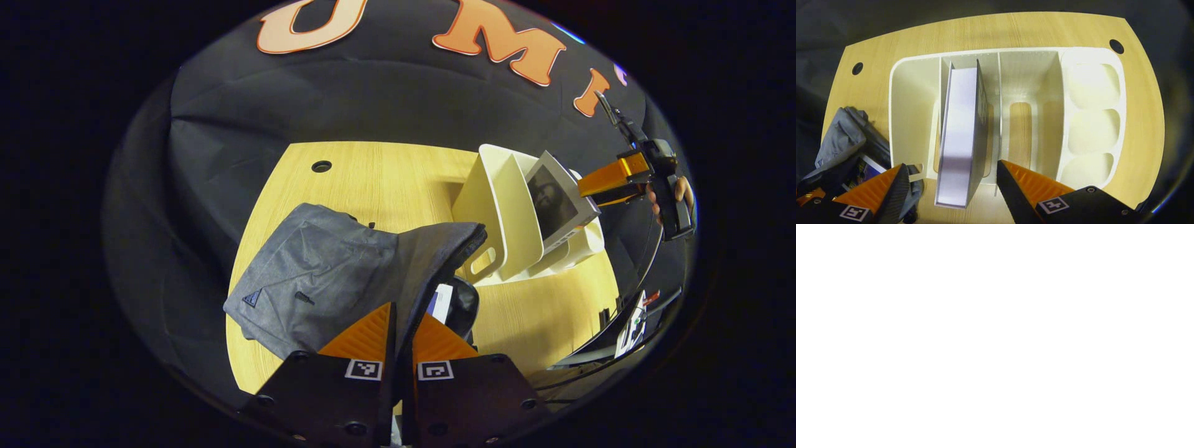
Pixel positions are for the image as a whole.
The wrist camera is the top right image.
[request] What's the distance to the white bookshelf at column 915, row 113 from the camera position?
[reply] About 31 cm
[request] Is point column 966, row 33 further back in the scene than point column 863, row 149?
[reply] Yes
[request] Now find how far point column 863, row 149 is from the white bookshelf at column 915, row 113.
[reply] About 21 cm
[request] Tell me the distance from the viewpoint to point column 934, row 80.
[reply] About 30 cm
[request] Say the depth of point column 910, row 6.
[reply] About 35 cm
